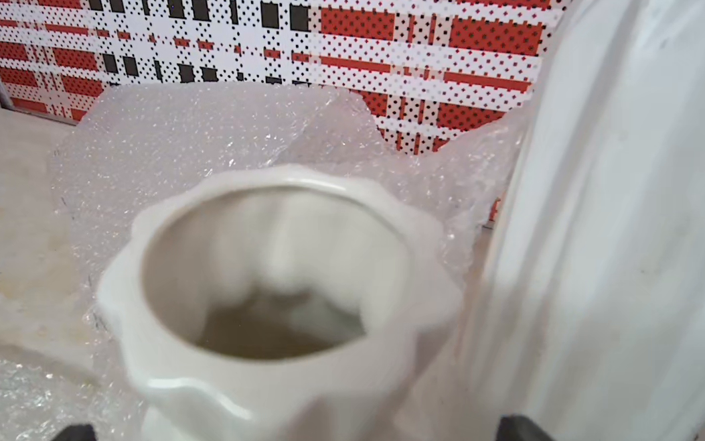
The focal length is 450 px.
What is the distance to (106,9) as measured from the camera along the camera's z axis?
463mm

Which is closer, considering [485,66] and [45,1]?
[485,66]

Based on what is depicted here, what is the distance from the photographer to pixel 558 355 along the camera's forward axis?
168 mm

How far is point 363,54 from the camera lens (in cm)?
41.4

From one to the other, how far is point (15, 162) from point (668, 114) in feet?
1.793

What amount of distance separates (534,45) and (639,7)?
0.275 m

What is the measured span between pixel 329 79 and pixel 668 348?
1.148 feet

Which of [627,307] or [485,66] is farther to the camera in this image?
[485,66]

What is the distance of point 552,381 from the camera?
173mm

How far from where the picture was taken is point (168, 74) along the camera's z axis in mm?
483

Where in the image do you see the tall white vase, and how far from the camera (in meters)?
(687, 155), 0.121 meters

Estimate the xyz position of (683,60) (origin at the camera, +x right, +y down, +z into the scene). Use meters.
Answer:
(0.075, -0.035, 0.115)

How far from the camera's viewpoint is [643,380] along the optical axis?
0.156 metres

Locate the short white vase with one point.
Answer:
[270,364]

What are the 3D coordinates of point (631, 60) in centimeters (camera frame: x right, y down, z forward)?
(6.8, -3.7, 12.2)

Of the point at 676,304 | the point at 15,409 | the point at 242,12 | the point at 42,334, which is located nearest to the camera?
the point at 676,304

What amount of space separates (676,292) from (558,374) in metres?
0.048

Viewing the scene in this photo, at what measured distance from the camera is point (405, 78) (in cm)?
41.4

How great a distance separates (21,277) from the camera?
31.2 centimetres
